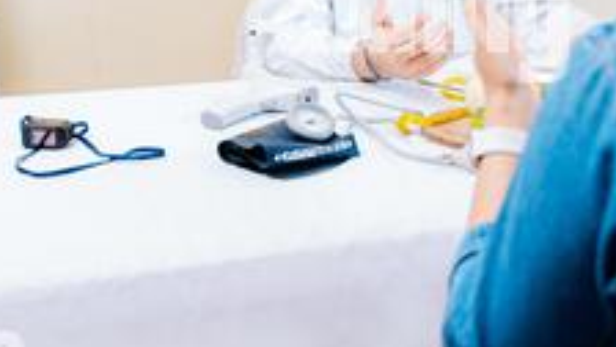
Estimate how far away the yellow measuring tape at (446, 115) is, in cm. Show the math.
Edge pixels: (395, 119), (481, 107)
True size ~ 14.2 cm
Size in the image = sqrt((481 - 395)**2 + (119 - 107)**2) = 87 px
Focal length ~ 950 px
Distance from the camera = focal length * true size / size in the image = 950 * 14.2 / 87 = 155.1 cm
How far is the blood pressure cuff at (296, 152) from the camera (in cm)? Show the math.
Edge pixels: (220, 159), (353, 134)
True size ~ 20.0 cm
Size in the image = sqrt((353 - 220)**2 + (159 - 134)**2) = 135 px
Distance from the camera = focal length * true size / size in the image = 950 * 20.0 / 135 = 140.7 cm
